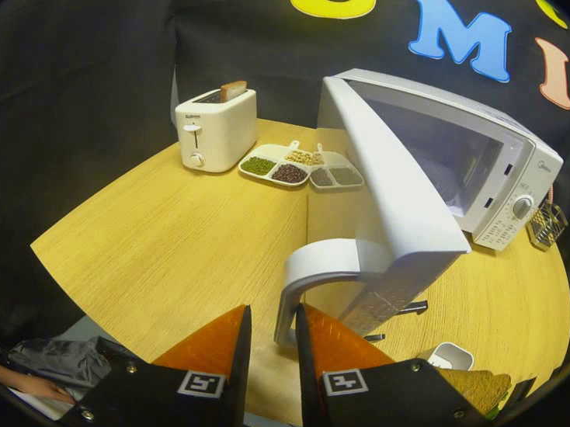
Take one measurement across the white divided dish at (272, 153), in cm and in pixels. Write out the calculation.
Actual span ≈ 13.3 cm
Edge pixels: (239, 170), (299, 163)
Apparent span = sqrt((299 - 239)^2 + (170 - 163)^2) = 60 px
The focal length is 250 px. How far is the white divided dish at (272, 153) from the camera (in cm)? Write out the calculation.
Distance from the camera = focal length * actual span / apparent span = 250 * 13.3 / 60 = 55.4 cm
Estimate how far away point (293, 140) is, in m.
0.67
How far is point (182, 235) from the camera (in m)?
0.38
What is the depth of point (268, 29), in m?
0.63
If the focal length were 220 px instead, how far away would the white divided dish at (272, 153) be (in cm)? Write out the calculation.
Distance from the camera = focal length * actual span / apparent span = 220 * 13.3 / 60 = 48.8 cm
